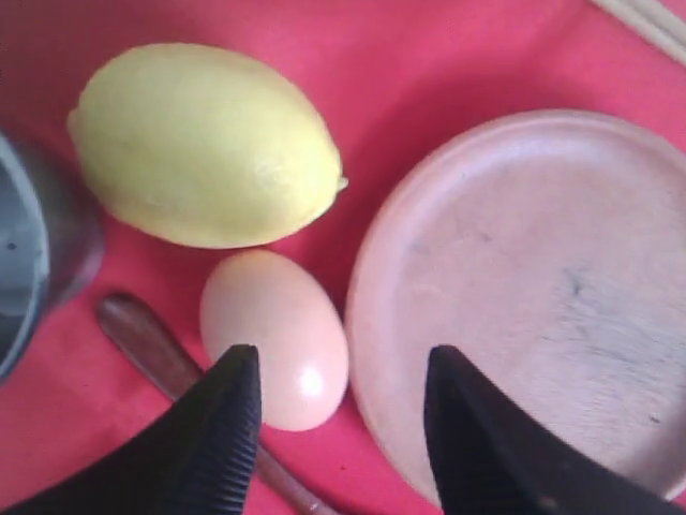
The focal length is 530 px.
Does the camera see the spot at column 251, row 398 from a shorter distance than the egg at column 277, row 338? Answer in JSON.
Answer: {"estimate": true}
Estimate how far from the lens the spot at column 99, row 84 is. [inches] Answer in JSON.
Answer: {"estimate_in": 5.3}
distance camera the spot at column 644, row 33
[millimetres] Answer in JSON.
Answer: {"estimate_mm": 194}
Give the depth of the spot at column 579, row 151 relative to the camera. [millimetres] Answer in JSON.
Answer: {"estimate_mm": 184}
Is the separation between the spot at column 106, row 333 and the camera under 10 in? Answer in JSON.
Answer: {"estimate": true}
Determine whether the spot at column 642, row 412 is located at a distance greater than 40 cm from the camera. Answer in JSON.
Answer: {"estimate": false}
